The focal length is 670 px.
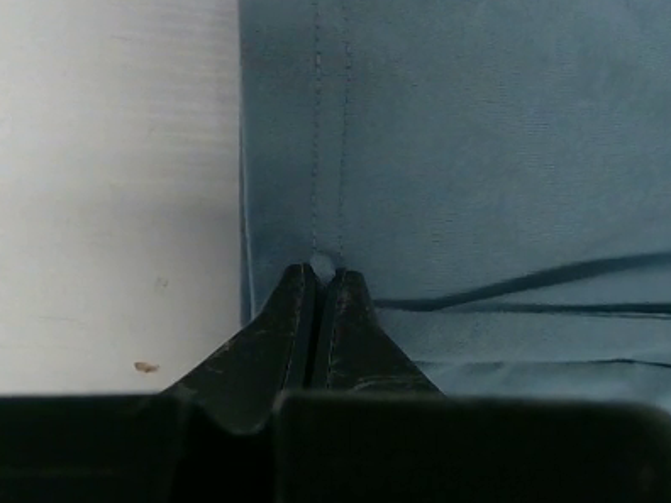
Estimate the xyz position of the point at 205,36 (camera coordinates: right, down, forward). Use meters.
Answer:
(-0.031, -0.051, 0.156)

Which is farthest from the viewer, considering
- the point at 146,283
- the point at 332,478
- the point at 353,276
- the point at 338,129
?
the point at 146,283

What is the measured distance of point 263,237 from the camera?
17.2 cm

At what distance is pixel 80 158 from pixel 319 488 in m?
0.155

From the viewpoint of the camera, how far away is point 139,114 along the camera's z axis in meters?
0.165

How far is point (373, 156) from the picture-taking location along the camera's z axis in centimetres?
16.4

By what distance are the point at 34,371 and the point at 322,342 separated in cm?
13.2

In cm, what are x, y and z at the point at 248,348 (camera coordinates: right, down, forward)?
(-1.3, 1.4, 9.8)

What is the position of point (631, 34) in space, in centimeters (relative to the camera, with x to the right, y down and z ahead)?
(6.9, -5.1, 15.1)

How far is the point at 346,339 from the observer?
0.331 feet

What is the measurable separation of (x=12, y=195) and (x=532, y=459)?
172mm

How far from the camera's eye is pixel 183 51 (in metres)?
0.158

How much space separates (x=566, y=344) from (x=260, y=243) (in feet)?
0.301

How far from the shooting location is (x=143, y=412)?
0.122 ft

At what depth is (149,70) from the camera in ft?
0.524

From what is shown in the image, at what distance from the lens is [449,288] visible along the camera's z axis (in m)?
0.181

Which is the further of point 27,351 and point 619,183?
point 27,351

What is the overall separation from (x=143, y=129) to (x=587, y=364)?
0.141m

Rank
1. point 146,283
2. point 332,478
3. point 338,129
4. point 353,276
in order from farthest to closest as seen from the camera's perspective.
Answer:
1. point 146,283
2. point 338,129
3. point 353,276
4. point 332,478

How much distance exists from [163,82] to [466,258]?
0.293 feet

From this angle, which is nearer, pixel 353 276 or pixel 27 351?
pixel 353 276

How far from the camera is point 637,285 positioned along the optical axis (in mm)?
183
